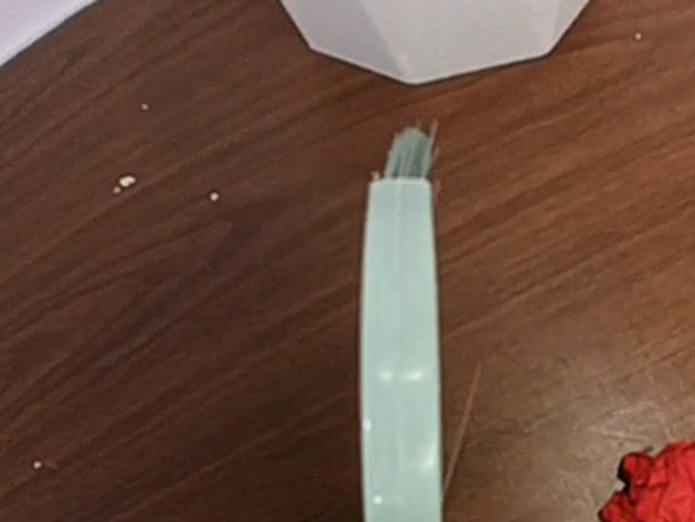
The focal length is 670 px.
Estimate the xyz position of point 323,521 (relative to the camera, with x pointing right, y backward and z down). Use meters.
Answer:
(-0.009, -0.225, 0.091)

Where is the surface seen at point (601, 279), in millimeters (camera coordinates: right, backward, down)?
(94, -238, 5)

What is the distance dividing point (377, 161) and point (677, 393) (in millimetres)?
155

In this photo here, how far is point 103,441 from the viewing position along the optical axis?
26.5cm

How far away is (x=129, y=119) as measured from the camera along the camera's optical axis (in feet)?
1.14

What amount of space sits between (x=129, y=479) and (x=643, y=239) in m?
0.22

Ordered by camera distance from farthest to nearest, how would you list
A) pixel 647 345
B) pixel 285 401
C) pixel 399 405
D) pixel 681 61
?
pixel 681 61 > pixel 285 401 > pixel 647 345 > pixel 399 405

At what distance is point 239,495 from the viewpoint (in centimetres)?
23.8

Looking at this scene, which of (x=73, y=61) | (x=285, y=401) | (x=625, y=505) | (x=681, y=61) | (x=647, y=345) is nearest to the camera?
(x=625, y=505)

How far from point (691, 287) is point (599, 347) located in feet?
0.14

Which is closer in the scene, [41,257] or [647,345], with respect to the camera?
[647,345]

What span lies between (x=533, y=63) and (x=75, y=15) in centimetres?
30.7

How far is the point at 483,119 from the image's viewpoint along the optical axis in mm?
285

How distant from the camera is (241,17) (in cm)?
36.1

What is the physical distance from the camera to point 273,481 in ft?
0.78

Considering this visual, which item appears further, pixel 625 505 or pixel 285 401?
pixel 285 401

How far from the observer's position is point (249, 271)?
28.1 centimetres

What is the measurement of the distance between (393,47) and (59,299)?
0.631ft

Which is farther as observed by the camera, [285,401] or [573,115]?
[573,115]

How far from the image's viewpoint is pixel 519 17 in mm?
268

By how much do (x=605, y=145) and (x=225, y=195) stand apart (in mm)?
167

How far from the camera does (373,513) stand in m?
0.08

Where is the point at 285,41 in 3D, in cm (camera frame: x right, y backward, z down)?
(-3.3, -34.2, -11.6)
